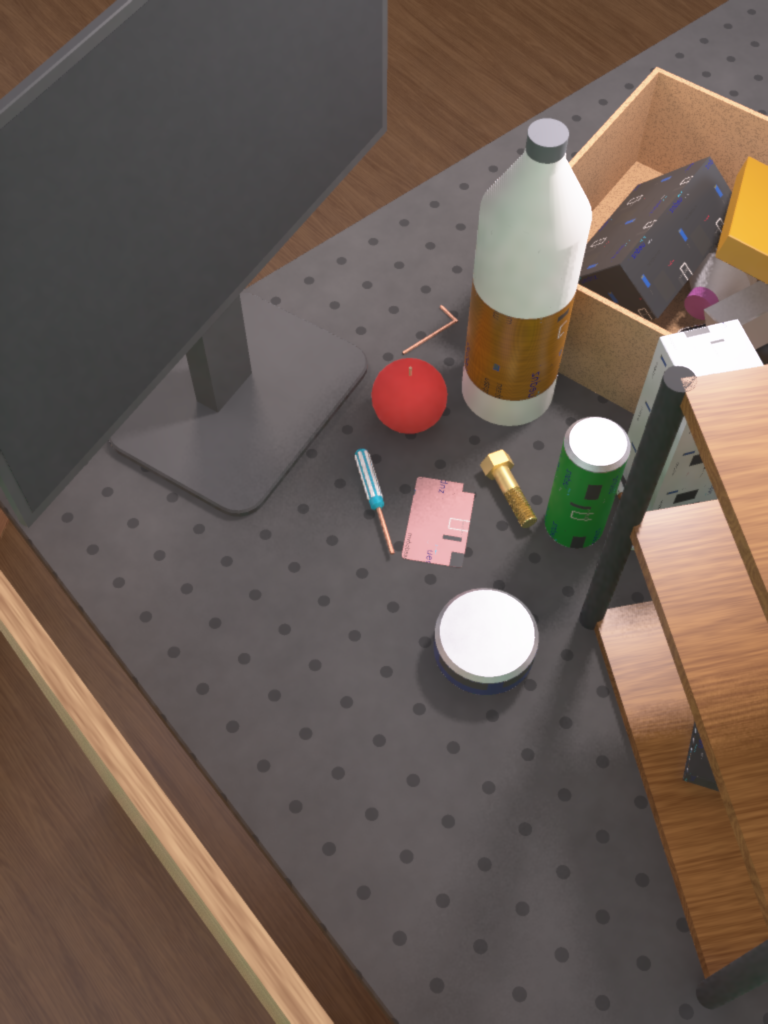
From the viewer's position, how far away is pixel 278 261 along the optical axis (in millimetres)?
2440

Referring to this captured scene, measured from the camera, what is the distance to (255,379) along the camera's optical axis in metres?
1.096

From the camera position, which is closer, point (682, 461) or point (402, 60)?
point (682, 461)

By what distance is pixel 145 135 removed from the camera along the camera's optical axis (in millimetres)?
761

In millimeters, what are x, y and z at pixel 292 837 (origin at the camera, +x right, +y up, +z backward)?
(-71, -251, -886)

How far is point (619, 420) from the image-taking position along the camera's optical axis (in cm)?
108.5

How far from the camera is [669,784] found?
89.3 cm

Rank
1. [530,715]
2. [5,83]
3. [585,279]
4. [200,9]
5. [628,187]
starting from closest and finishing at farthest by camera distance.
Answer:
[200,9], [530,715], [585,279], [628,187], [5,83]

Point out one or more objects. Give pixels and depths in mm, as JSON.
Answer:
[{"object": "card", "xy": [439, 522], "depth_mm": 1027}, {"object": "screwdriver", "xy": [372, 489], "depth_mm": 1031}]

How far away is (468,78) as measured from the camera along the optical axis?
2735 millimetres

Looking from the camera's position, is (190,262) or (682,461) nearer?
(190,262)

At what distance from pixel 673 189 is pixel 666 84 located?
143mm

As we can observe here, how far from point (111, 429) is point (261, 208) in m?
0.221

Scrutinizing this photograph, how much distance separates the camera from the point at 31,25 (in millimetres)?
2829

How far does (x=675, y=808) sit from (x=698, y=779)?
1.12 inches

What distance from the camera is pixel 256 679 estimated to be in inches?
37.47

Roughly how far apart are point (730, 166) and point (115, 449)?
688 mm

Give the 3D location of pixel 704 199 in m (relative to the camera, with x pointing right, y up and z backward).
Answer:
(0.305, 0.298, -1.092)
